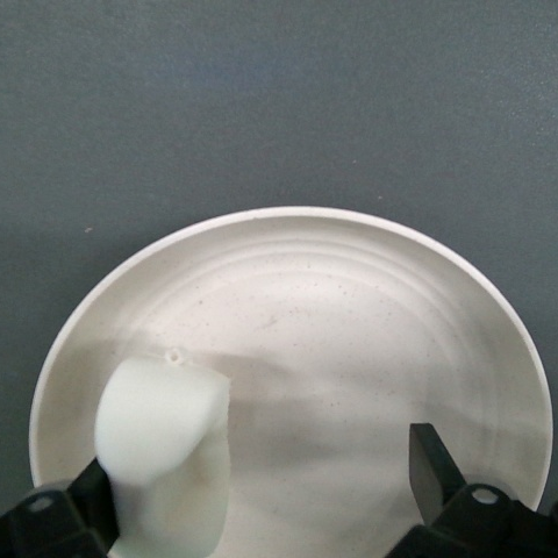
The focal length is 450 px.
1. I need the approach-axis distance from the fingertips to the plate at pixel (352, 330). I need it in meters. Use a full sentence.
The approach-axis offset between the TCP and the plate at pixel (352, 330) is 0.024 meters.
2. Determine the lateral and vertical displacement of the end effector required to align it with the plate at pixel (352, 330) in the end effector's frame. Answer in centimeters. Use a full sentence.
Aligning the claw with the plate at pixel (352, 330) in the gripper's own frame takes 2.8 centimeters right and 4.1 centimeters up.
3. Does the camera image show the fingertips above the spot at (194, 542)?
Yes.
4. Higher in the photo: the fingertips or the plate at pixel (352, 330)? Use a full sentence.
In the photo, the plate at pixel (352, 330) appears higher than the fingertips.
